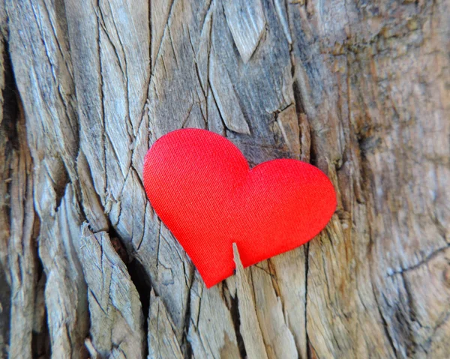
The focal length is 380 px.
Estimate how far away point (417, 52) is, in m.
0.06
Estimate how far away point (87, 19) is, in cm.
7.8
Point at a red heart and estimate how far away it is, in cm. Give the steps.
Location: (233, 201)
Edge pixels: (145, 178), (325, 225)
Size in pixels = sqrt((325 - 145)^2 + (225 - 178)^2) = 186 px
True size: about 3.3 cm
Distance from the camera = focal length * true size / size in pixels = 380 * 3.3 / 186 = 6.7 cm
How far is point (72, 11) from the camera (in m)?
0.08
